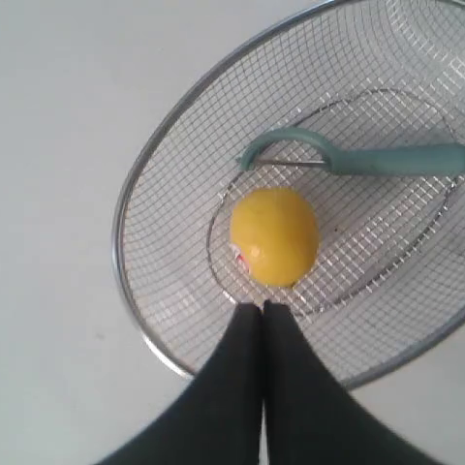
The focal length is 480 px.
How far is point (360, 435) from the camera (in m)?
0.066
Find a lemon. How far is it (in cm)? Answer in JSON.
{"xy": [273, 236], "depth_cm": 29.1}
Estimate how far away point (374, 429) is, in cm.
6.8
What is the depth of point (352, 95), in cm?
36.5
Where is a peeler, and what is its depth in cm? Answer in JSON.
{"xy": [383, 158], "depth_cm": 33.2}
